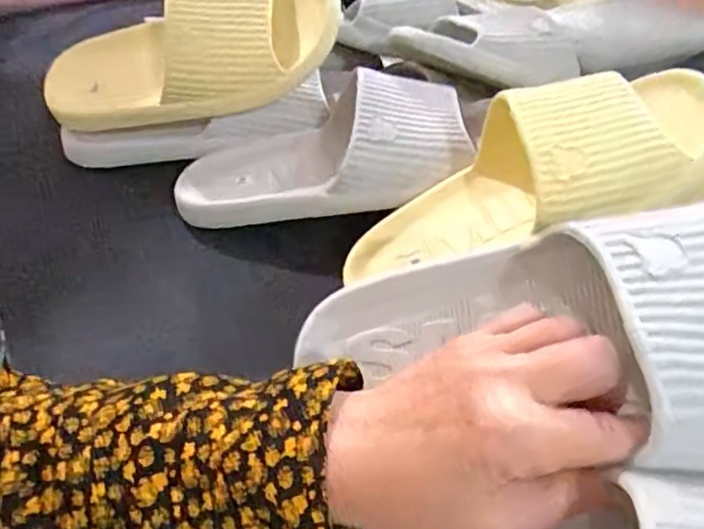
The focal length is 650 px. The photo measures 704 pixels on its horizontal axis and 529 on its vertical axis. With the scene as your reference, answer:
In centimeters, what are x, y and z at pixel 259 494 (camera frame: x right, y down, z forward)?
(-3.7, 9.1, 25.9)

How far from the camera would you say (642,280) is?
0.809 ft

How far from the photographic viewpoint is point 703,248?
25.7 cm

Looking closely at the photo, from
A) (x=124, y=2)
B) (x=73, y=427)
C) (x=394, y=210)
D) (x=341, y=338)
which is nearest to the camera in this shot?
(x=73, y=427)

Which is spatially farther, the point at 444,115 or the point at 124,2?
the point at 124,2

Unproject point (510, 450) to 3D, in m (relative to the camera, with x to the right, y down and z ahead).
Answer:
(0.054, 0.063, 0.223)

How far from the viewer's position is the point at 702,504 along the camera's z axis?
219 millimetres

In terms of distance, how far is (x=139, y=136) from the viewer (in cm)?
55.4

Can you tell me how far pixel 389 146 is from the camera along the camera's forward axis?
18.87 inches

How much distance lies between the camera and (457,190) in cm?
45.6

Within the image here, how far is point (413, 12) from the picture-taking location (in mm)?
637

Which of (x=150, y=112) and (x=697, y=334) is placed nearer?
(x=697, y=334)

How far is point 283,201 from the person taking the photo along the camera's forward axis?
0.493m

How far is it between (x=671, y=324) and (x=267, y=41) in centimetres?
39.7

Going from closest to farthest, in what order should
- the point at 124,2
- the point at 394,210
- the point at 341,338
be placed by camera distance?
the point at 341,338 < the point at 394,210 < the point at 124,2

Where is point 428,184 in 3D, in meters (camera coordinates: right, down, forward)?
(0.056, -0.058, 0.475)

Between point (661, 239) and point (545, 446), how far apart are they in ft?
0.322

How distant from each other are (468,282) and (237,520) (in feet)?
0.491

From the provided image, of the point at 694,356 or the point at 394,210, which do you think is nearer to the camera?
the point at 694,356

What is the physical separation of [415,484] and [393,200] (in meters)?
0.274

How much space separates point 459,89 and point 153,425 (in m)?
0.422

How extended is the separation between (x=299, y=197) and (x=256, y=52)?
13.1cm

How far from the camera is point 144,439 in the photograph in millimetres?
281
